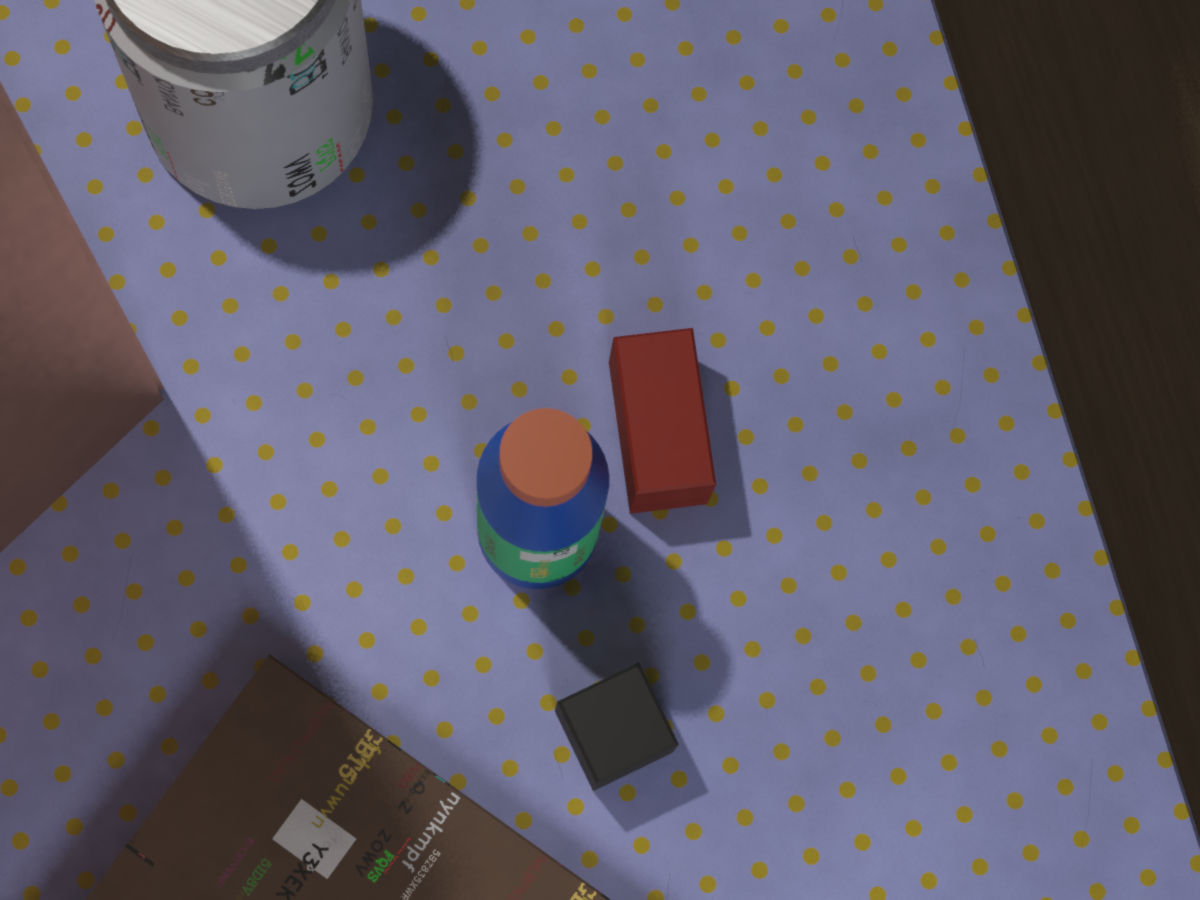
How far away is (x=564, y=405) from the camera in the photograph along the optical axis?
35.62 inches

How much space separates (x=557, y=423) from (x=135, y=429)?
20.6 cm

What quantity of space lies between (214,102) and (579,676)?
250 mm

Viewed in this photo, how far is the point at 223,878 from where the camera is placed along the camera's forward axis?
33.28 inches

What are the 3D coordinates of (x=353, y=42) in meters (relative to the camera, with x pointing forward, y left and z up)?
(0.830, 0.087, 0.143)

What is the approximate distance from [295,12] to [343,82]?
66mm

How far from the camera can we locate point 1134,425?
1582 millimetres

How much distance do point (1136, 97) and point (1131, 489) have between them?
0.28 m

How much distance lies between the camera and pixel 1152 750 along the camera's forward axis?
88.6 centimetres

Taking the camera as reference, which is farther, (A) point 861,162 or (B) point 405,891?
(A) point 861,162

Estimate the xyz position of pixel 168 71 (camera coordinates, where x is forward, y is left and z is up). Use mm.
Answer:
(790, 144, 126)

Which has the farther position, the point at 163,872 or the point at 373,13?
the point at 373,13

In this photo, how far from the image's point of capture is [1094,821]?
87.9 cm

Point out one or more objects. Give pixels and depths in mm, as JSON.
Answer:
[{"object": "block", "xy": [661, 420], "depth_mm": 865}, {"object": "bottle", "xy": [540, 498], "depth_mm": 762}]

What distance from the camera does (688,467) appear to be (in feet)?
2.83

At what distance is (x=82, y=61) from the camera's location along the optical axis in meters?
0.93

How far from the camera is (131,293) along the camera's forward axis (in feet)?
2.97

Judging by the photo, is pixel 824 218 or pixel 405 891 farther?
pixel 824 218
